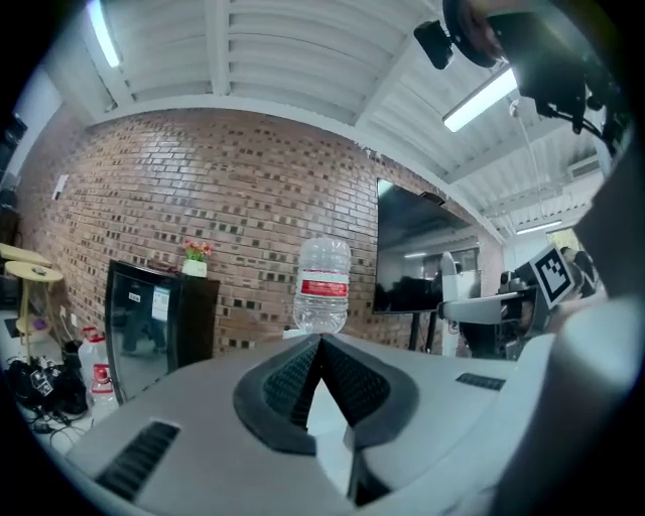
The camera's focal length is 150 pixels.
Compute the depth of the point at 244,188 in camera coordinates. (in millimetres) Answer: about 921 mm
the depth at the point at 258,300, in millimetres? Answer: about 858 mm
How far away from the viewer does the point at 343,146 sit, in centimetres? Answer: about 127 cm
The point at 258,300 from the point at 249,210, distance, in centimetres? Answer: about 58 cm
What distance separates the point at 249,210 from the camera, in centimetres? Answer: about 91 cm
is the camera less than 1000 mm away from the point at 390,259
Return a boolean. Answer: true
